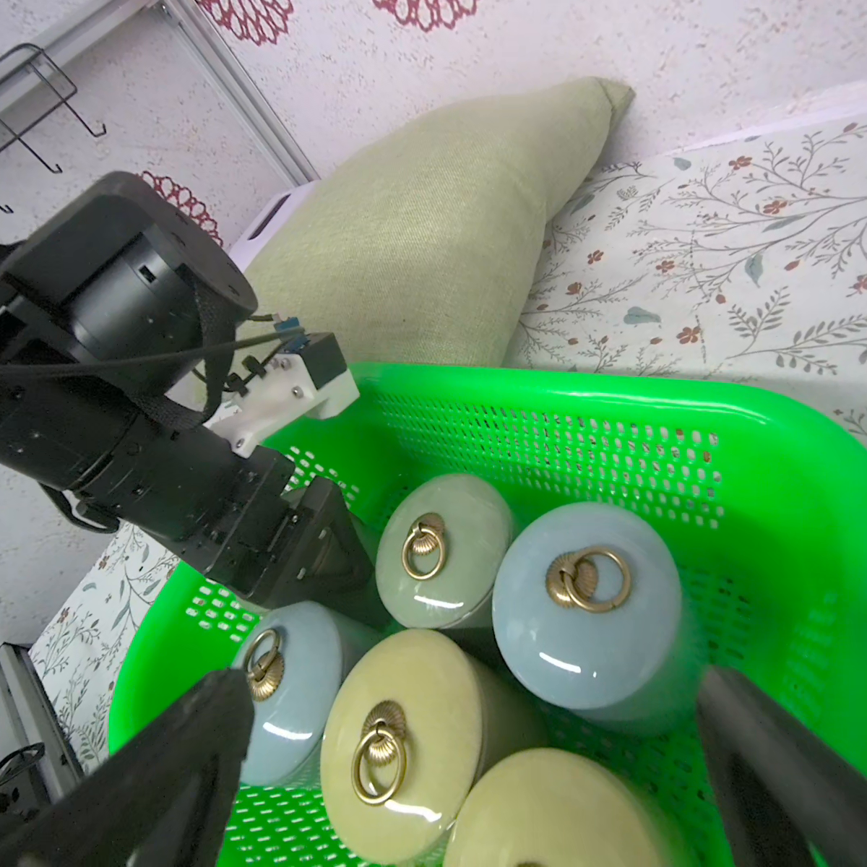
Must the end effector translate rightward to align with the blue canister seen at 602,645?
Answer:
yes
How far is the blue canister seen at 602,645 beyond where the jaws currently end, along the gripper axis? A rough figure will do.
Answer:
0.06 meters
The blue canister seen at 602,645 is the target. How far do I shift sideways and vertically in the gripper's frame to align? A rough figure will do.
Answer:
right by 0.05 meters, then down by 0.06 meters
